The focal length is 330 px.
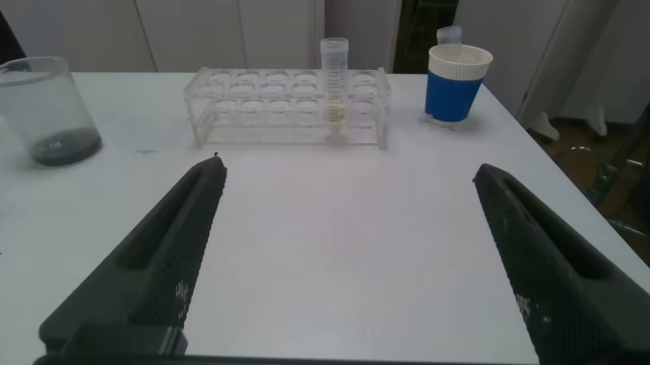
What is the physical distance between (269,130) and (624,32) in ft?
6.433

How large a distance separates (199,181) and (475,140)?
40.6cm

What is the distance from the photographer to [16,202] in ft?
1.116

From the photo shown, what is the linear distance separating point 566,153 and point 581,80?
443 mm

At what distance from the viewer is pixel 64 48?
1207mm

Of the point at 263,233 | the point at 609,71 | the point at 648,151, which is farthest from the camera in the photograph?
the point at 609,71

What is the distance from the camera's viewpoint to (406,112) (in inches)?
19.22

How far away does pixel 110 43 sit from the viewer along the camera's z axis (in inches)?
50.26

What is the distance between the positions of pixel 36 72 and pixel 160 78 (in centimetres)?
23.6

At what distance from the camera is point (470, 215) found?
323mm

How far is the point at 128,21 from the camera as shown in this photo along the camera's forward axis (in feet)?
4.179

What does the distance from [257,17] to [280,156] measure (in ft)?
3.247

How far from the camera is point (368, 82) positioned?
0.409 meters

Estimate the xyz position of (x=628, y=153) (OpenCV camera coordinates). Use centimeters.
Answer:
(87.8, -9.5, 93.8)

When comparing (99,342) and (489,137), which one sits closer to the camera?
(99,342)

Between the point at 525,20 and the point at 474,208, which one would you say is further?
the point at 525,20

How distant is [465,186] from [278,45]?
3.295 ft

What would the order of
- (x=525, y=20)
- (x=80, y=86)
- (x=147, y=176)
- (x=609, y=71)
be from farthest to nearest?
(x=609, y=71)
(x=525, y=20)
(x=80, y=86)
(x=147, y=176)

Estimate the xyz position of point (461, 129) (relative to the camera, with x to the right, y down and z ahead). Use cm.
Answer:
(19.0, -7.8, 44.8)

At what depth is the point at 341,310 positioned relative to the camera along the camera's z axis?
0.249 meters

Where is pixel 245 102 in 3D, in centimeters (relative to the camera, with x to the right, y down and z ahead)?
(-9.4, -10.2, 40.2)

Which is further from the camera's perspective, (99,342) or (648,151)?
(648,151)

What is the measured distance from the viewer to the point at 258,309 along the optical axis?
0.822 ft
